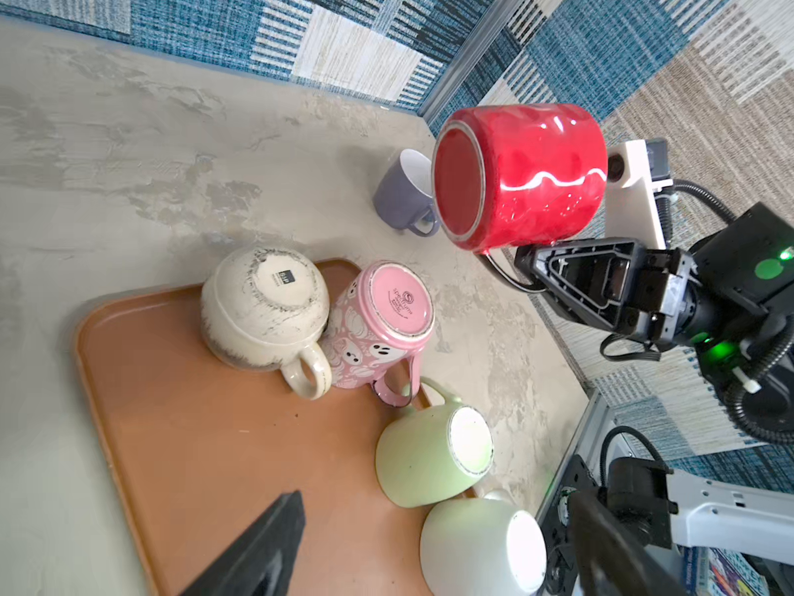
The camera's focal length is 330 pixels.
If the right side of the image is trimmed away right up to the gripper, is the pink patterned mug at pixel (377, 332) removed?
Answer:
no
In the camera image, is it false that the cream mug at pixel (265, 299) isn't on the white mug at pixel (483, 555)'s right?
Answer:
no
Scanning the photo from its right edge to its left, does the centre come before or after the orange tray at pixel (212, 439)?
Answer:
before
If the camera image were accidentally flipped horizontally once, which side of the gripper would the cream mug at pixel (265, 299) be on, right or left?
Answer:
right
